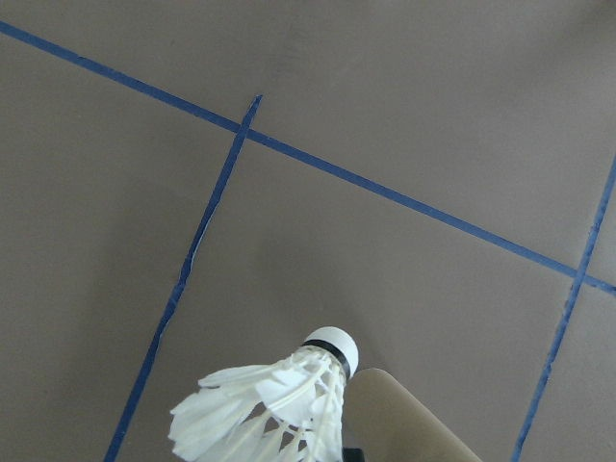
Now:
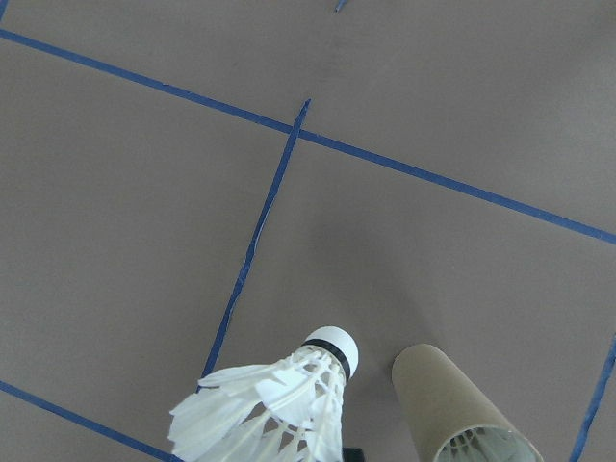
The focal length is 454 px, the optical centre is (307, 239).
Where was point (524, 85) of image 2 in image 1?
[481, 104]
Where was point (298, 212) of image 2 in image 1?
[244, 222]
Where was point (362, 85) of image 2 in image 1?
[319, 86]
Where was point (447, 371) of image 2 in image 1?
[406, 406]
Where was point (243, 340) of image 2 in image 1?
[176, 365]
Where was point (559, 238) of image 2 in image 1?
[505, 261]
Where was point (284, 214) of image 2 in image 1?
[227, 224]
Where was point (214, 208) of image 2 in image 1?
[144, 213]
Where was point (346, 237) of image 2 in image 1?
[295, 252]
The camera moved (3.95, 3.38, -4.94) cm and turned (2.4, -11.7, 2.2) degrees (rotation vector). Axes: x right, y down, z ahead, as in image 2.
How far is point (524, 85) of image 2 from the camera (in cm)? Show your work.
Same point in image 1: (481, 104)
Lens distortion: small
With the camera's turn undone = (481, 104) rotated by (-2.4, 11.7, -2.2) degrees = (589, 102)
Disparity in x = 589 − 524 = 65 px
Pixels from centre = 589 − 307 = 282 px
Depth = (focal length × move right − pixels from centre × move ahead) / disparity = (454 × 3.95 − 282 × (-4.94)) / 65 = (1793.3 − (-1393.08)) / 65 = 3186.38 / 65 = 49.0 cm
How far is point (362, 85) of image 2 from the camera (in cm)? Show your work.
Same point in image 1: (319, 86)
Lens distortion: small
With the camera's turn undone = (319, 86) rotated by (-2.4, 11.7, -2.2) degrees = (407, 101)
Disparity in x = 407 − 362 = 45 px
Pixels from centre = 407 − 307 = 100 px
Depth = (focal length × move right − pixels from centre × move ahead) / disparity = (454 × 3.95 − 100 × (-4.94)) / 45 = (1793.3 − (-494)) / 45 = 2287.3 / 45 = 50.8 cm
